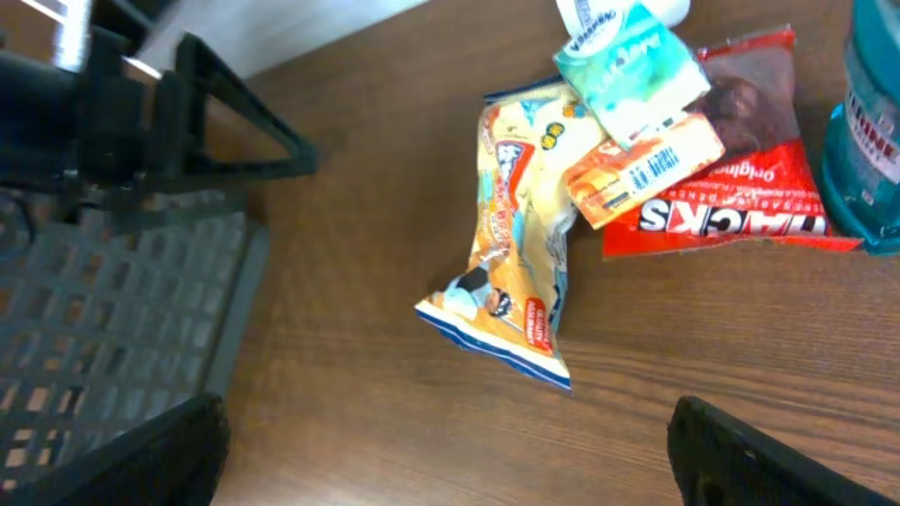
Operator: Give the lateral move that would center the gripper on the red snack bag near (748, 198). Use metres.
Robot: 0.157m right
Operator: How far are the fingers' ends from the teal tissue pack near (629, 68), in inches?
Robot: 8.9in
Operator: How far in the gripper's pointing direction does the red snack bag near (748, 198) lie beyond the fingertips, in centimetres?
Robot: 15.6cm
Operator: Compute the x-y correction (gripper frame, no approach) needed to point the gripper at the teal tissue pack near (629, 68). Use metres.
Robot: 0.099m right; 0.059m up
